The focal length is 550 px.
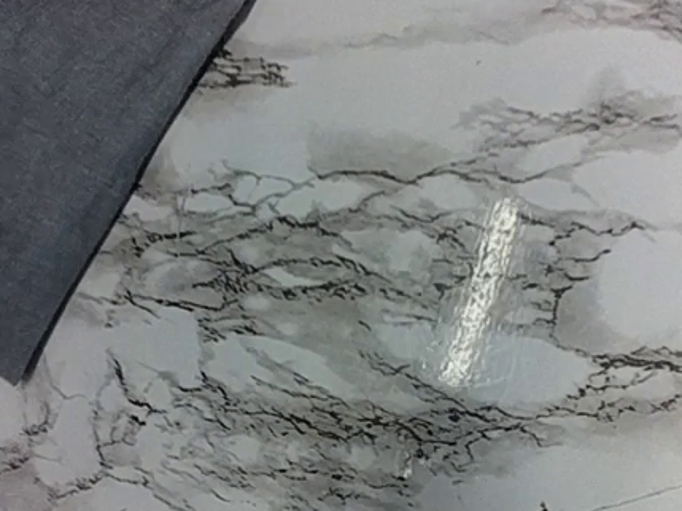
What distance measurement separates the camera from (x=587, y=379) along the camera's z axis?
0.170 meters

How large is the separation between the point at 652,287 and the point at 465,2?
141mm

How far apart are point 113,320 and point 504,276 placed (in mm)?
152

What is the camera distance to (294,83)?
0.222m

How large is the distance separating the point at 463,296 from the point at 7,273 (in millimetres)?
185

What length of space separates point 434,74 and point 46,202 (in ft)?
0.556

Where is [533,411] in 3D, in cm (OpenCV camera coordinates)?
(6.4, 5.1, 17.0)

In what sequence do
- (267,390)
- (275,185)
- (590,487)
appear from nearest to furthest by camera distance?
1. (590,487)
2. (267,390)
3. (275,185)

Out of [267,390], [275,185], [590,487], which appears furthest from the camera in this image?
[275,185]

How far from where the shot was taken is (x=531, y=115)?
0.653 feet

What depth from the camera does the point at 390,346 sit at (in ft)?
0.609

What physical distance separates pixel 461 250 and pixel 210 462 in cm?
11.8

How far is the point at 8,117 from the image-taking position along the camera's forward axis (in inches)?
7.96

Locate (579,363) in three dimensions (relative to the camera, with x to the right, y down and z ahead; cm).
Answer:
(8.1, 3.6, 17.2)

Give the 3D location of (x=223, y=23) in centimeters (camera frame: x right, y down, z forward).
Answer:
(-5.3, -10.6, 23.2)

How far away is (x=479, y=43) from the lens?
0.212 metres

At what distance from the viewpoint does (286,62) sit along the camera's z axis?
0.742 ft

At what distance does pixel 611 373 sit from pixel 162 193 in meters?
0.186

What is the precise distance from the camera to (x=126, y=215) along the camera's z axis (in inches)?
8.69

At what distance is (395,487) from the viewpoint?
0.564 feet

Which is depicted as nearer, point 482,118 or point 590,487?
point 590,487

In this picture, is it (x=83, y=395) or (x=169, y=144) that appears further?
(x=169, y=144)

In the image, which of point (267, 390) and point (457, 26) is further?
point (457, 26)
